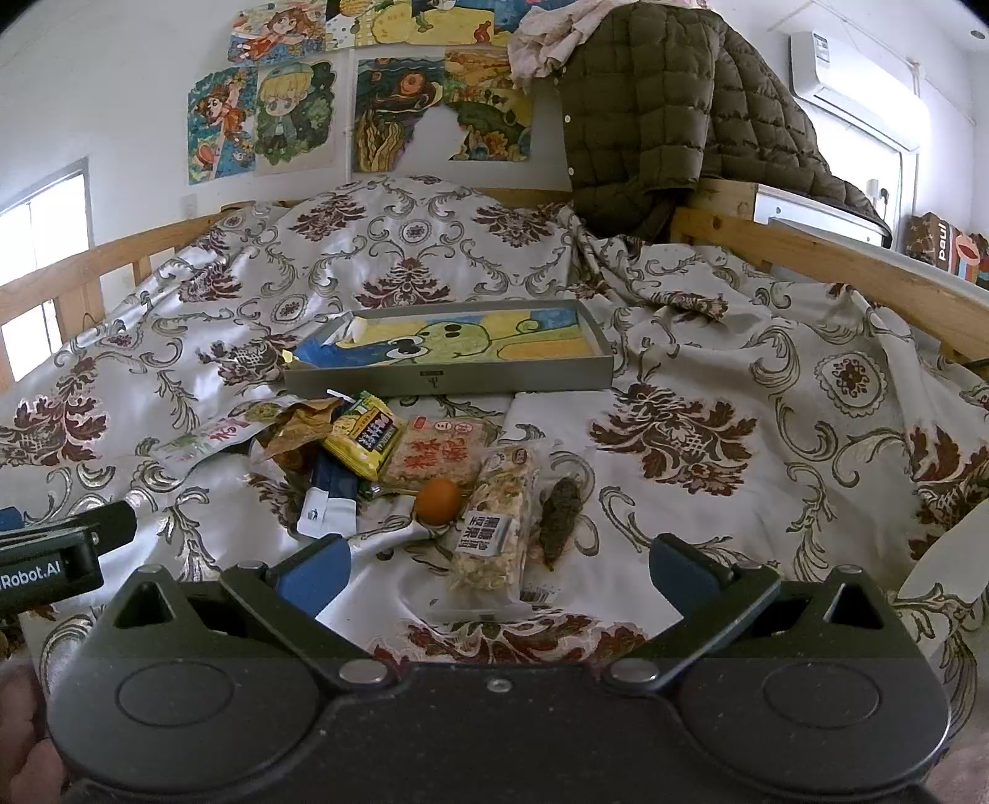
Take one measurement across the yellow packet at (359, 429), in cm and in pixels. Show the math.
True size ≈ 5.2 cm
Edge pixels: (341, 415), (389, 454)
Apparent size = √((389 - 341)² + (454 - 415)²) = 62 px
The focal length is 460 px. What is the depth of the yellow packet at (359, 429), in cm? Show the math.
Distance from the camera = focal length × true size / apparent size = 460 × 5.2 / 62 = 38.6 cm
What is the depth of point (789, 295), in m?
0.487
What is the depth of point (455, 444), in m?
0.384
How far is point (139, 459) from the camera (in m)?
0.309
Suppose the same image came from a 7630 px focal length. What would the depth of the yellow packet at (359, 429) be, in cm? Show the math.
Distance from the camera = focal length × true size / apparent size = 7630 × 5.2 / 62 = 639.9 cm
